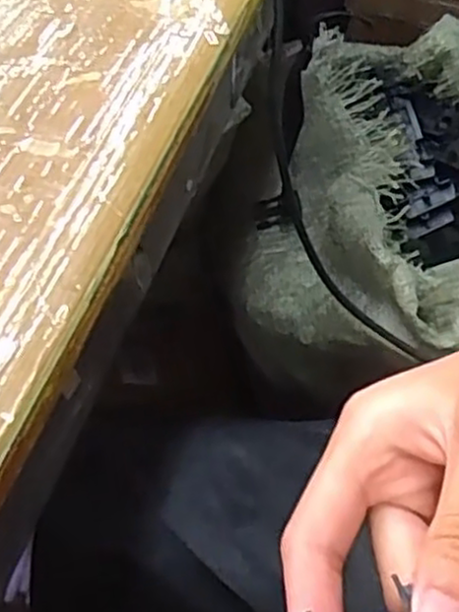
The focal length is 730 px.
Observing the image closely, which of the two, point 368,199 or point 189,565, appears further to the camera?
point 368,199

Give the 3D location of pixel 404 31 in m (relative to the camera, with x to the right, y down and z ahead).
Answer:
(0.245, -0.383, 0.968)

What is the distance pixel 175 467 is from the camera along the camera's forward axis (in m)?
0.514

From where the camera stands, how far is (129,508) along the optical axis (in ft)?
1.743

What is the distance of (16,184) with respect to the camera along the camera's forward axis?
0.919ft

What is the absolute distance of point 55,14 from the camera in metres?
0.343

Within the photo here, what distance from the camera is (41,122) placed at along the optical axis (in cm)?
30.0

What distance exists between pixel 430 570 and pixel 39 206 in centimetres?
17.9

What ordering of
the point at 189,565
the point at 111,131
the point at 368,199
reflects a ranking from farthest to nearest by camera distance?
the point at 368,199 > the point at 189,565 > the point at 111,131

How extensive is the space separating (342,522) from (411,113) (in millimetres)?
511

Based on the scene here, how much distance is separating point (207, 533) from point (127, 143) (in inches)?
11.78

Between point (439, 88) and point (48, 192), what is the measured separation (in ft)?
1.777

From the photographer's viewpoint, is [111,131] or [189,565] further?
[189,565]

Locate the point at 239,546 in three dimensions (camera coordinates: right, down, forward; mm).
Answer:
(7, 150, 495)

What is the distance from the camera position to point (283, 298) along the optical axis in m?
0.585

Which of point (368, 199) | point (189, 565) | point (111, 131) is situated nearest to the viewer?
point (111, 131)

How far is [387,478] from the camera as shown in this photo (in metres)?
0.212

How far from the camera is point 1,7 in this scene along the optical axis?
13.47 inches

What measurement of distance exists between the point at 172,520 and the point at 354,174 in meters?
0.288

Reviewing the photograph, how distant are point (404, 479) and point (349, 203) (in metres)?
0.367

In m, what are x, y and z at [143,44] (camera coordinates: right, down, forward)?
(-0.042, -0.126, 0.336)

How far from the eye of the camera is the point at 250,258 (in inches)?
24.47
